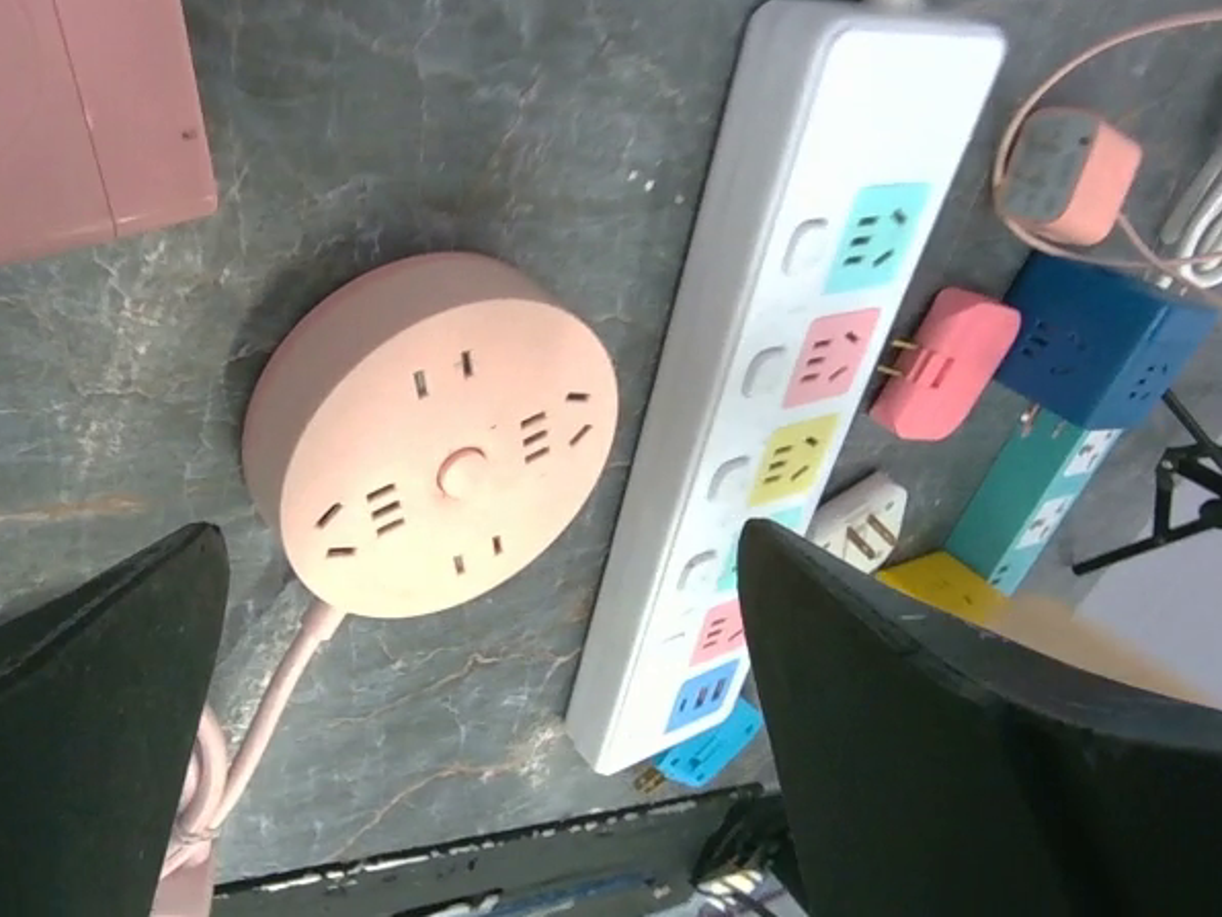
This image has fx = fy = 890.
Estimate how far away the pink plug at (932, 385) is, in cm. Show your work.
True size ≈ 6.5 cm
Opposite edges: (900, 436), (988, 298)
Size in pixels = √((988 - 900)² + (436 - 298)²) = 164 px
Depth = focal length × true size / size in pixels = 890 × 6.5 / 164 = 35.3 cm
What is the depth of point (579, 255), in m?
0.25
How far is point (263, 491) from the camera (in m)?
0.22
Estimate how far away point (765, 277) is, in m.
0.25
